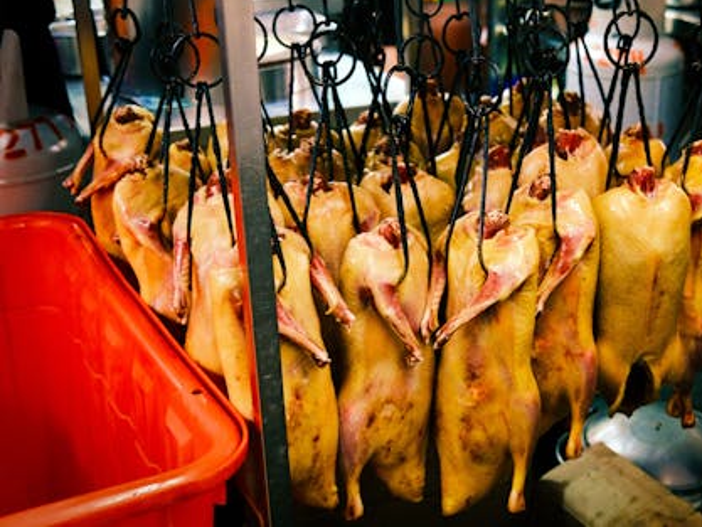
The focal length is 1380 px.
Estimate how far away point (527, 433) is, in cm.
183.9
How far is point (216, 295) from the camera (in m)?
1.709
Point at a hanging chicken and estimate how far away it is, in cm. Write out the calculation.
Pixel: (489, 362)
Edge pixels: (472, 504), (495, 211)
Span in the image = √((495 − 472)² + (504 − 211)²) = 294 px
Real span ≈ 38.7 cm
Distance from the camera = focal length × real span ÷ span in the image = 1380 × 38.7 ÷ 294 = 181.7 cm
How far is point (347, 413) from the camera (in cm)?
179.6
